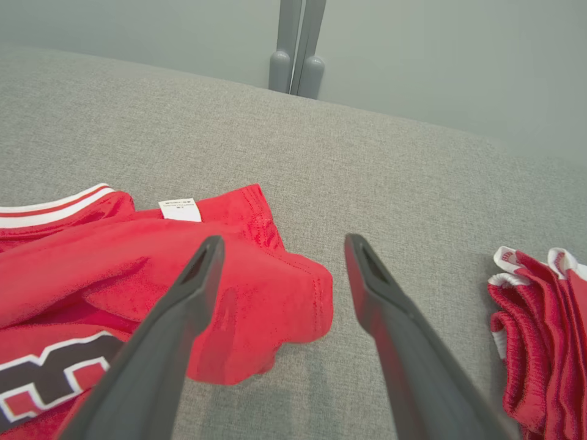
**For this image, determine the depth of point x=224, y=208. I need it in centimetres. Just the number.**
22.6

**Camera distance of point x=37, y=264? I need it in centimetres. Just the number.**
15.1

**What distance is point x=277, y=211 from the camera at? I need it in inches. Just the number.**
10.1

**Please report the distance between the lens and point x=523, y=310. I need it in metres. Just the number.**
0.227

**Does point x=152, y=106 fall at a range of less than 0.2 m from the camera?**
No

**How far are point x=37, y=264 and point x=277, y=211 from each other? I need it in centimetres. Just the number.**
16.6

